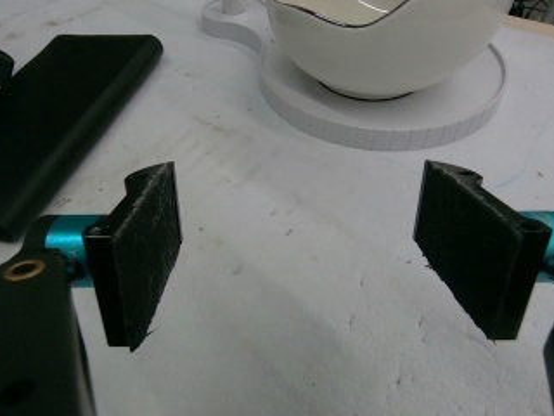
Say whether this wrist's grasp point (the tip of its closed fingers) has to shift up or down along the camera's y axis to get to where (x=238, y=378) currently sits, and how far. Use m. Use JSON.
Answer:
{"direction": "down", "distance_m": 0.059}

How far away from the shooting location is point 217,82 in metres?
0.28

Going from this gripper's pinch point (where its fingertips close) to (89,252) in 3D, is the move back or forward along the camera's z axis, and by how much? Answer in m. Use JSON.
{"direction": "back", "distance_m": 0.041}

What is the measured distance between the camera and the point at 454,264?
9.4cm

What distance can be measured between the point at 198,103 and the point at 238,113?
0.106 ft

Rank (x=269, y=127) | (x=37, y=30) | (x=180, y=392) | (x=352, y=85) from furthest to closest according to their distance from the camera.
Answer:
1. (x=37, y=30)
2. (x=269, y=127)
3. (x=352, y=85)
4. (x=180, y=392)

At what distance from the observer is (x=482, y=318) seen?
0.08 metres

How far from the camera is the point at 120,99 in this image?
253 millimetres

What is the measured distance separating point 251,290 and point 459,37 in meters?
0.16

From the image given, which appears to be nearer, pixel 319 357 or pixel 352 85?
pixel 319 357

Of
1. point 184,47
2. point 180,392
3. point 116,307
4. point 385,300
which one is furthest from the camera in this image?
point 184,47

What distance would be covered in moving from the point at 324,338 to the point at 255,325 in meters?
0.03

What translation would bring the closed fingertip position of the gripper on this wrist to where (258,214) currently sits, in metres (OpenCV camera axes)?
(-0.016, -0.003, 0.083)

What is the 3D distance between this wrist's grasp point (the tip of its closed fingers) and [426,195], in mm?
37

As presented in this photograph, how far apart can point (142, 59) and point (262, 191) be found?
156 mm

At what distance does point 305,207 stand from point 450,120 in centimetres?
10.2

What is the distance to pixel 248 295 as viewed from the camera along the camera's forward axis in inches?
6.51

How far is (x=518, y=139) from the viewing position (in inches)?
8.89

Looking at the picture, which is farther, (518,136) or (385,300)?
(518,136)

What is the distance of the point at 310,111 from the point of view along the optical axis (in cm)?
23.0

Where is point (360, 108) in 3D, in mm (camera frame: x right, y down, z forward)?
(51, -60, 229)

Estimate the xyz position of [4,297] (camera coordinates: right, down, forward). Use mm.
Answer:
(-45, 15, 60)

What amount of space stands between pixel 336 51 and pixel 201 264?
0.411 feet

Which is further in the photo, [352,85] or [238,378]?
[352,85]

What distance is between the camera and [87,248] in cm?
7.1

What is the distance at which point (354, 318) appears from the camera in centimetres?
15.7

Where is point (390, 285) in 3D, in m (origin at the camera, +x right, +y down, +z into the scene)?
(0.050, 0.034, 0.167)
